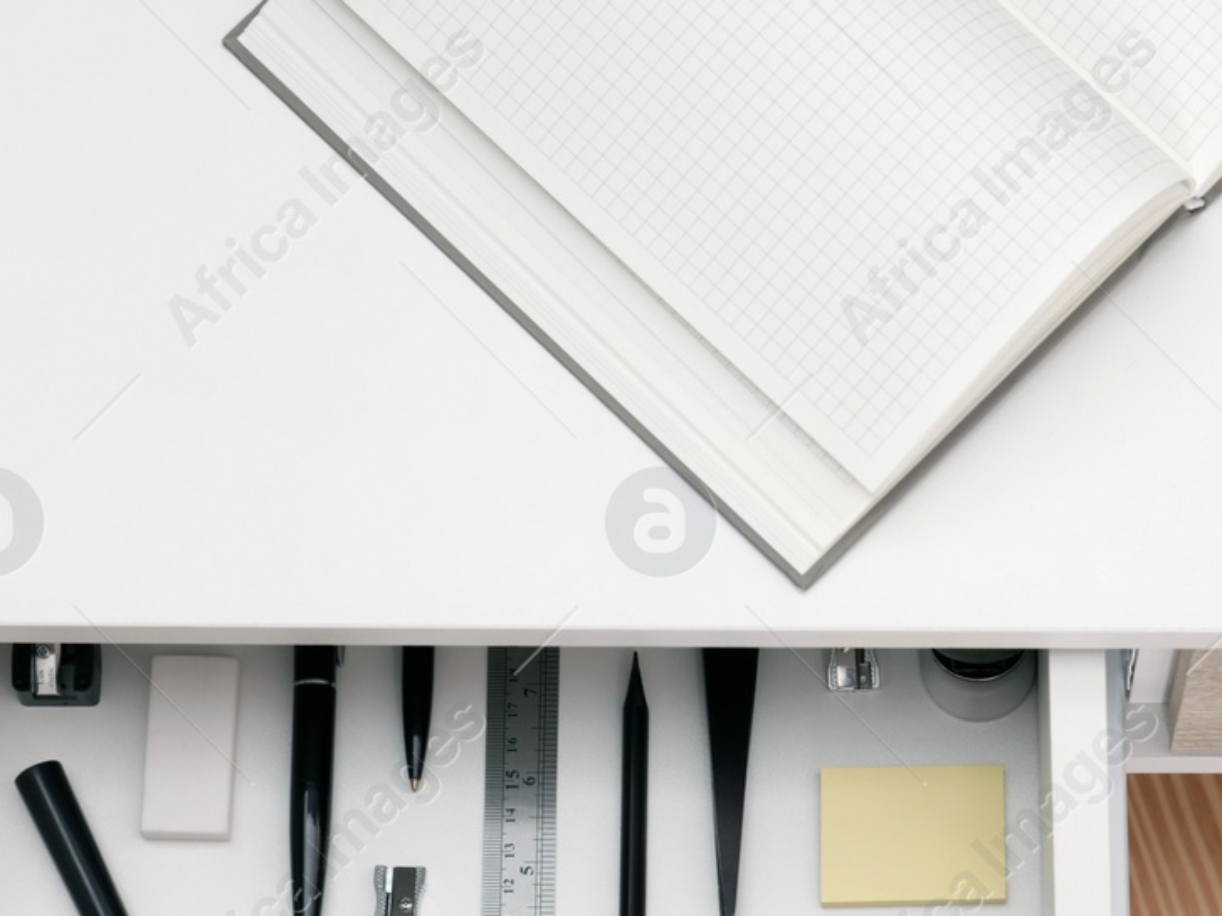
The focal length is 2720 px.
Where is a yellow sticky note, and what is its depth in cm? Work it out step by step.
Pixel: (913, 836)
Edges: (822, 837), (1006, 832)
Apparent span = √((1006 - 822)² + (837 - 832)²) = 184 px
Actual span ≈ 5.1 cm
Distance = focal length · actual span / apparent span = 2720 · 5.1 / 184 = 75.4 cm
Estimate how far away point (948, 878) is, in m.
0.754
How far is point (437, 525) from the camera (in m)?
0.681
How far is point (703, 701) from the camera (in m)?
0.766
